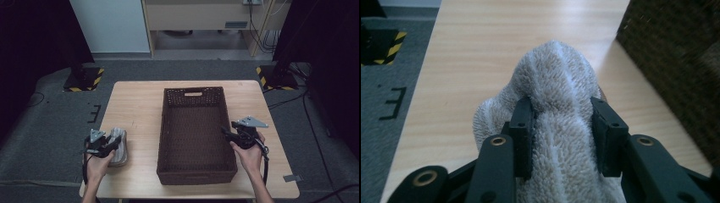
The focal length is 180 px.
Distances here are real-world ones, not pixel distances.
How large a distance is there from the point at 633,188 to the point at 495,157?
0.165ft

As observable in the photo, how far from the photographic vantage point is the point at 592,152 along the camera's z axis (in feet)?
0.28

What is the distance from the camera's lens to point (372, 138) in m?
0.76

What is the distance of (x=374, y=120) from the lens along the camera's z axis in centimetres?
80.5

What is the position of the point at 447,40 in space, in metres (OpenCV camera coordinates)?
(-0.139, -0.091, 0.272)

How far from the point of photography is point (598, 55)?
0.29 meters

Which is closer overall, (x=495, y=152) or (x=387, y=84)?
(x=495, y=152)

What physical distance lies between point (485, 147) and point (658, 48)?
0.27 m

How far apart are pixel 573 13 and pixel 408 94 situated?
915 millimetres

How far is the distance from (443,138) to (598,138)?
155 mm

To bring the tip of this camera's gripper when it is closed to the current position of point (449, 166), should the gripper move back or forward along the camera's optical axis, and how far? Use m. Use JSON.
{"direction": "forward", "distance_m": 0.051}

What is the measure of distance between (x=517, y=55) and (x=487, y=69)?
0.05 meters

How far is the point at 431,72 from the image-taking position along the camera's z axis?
9.03 inches

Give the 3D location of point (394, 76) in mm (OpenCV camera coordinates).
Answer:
(-775, -131, 969)

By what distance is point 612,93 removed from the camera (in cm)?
24.4

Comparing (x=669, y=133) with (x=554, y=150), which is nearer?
(x=554, y=150)

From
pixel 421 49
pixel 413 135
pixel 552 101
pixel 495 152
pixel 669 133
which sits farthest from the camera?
pixel 421 49

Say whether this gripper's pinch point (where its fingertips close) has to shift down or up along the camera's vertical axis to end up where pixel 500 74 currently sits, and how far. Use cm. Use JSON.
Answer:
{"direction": "up", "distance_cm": 4.1}

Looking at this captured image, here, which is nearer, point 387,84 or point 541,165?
point 541,165

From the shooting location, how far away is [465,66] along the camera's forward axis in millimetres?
243

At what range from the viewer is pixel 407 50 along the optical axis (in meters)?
1.10

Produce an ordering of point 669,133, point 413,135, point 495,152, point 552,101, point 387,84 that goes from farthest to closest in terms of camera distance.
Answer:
point 387,84 → point 669,133 → point 413,135 → point 552,101 → point 495,152

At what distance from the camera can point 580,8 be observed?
0.39m

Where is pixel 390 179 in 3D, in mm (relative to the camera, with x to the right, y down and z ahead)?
(-125, 65, 152)

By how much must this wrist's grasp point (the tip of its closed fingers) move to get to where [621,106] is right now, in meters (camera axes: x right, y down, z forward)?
(0.093, 0.000, 0.120)

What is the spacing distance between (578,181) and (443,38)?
28.5 centimetres

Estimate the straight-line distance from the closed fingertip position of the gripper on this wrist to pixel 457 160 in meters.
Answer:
0.11
